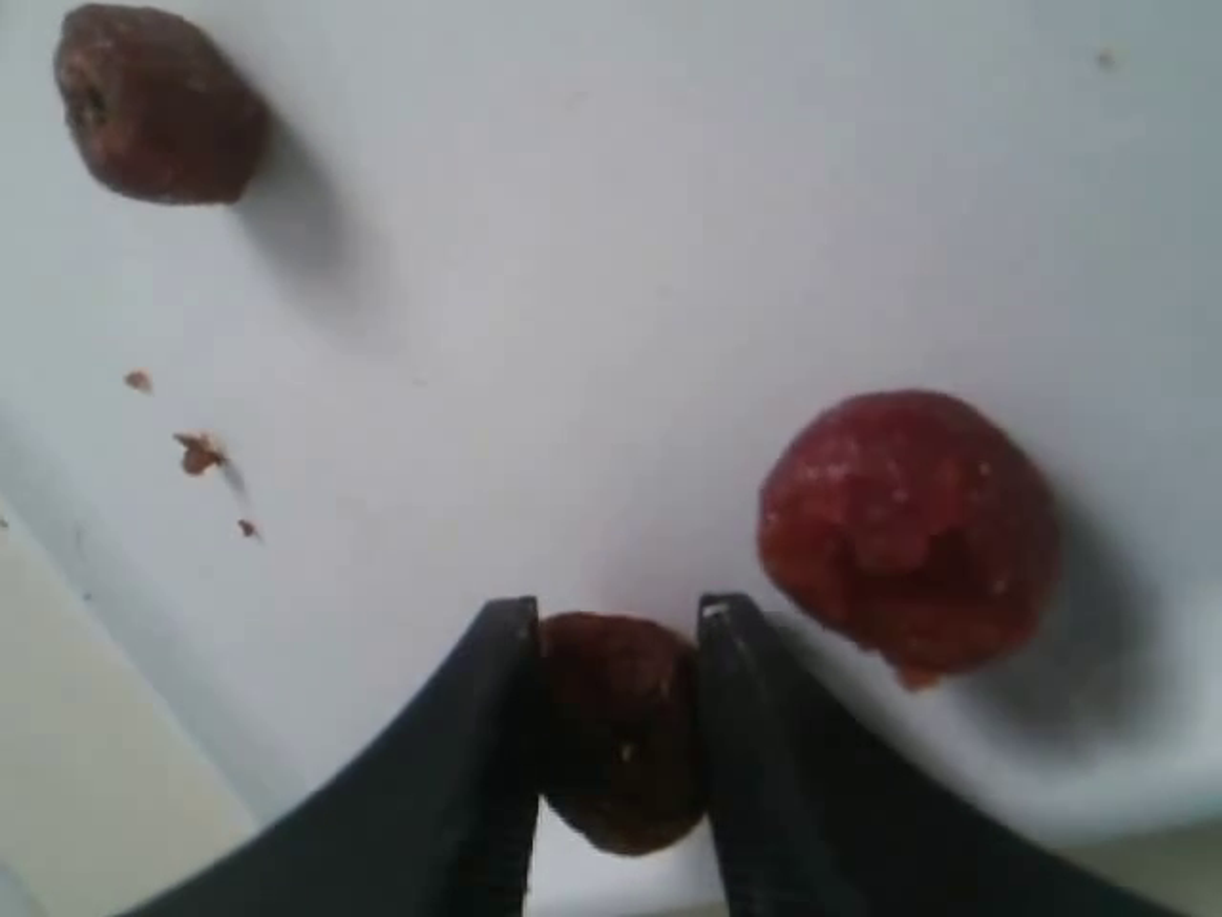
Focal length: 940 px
The distance separating the dark brown date seen at <615, 728> and the redder date seen at <907, 526> is roughly 42 millimetres.
For the tray versus the redder date seen at <907, 526>, the deeper object is the tray.
The real width of the dark brown date seen at <615, 728> is roughly 17 millimetres.
